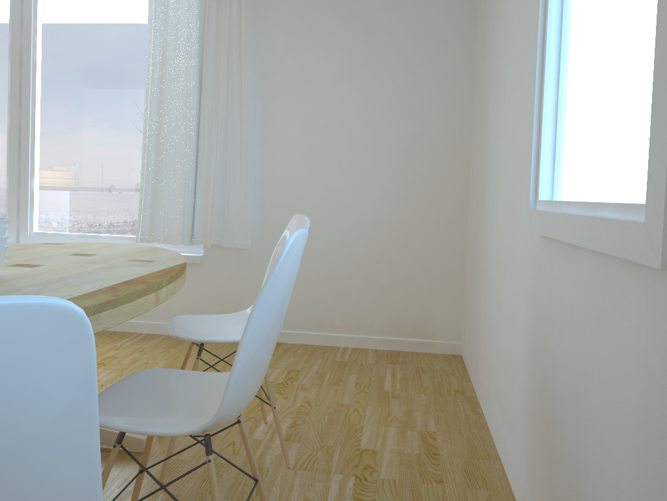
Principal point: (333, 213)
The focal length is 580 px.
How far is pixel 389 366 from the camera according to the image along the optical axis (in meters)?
3.32

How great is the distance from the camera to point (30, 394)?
1.62 feet

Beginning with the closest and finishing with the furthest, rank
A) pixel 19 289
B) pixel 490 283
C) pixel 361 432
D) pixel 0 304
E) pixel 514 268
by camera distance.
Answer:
pixel 0 304 < pixel 19 289 < pixel 514 268 < pixel 361 432 < pixel 490 283

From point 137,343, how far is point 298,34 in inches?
86.6

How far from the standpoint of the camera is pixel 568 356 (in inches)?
55.0

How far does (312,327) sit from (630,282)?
9.33 feet

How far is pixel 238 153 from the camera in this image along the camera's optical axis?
146 inches

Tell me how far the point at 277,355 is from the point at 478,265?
4.33 ft

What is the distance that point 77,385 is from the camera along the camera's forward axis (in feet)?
1.77

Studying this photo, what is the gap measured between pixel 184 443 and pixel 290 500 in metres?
0.59

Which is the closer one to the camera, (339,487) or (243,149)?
(339,487)

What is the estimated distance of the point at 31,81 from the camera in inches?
157

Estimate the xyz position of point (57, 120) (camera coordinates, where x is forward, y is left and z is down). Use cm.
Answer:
(400, 191, -65)

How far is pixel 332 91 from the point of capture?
368 cm

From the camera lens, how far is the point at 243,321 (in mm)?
2310

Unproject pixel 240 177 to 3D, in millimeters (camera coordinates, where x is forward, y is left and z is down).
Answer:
(3702, 600, -233)

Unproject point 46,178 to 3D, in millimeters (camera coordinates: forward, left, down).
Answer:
(4022, 2002, -248)

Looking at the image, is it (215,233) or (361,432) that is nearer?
(361,432)

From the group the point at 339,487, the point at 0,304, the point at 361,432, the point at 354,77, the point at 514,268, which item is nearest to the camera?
the point at 0,304

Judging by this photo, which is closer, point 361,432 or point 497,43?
point 361,432

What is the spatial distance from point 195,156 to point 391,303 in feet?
5.13

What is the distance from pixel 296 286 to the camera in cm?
375

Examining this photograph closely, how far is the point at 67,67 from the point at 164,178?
1.11 meters
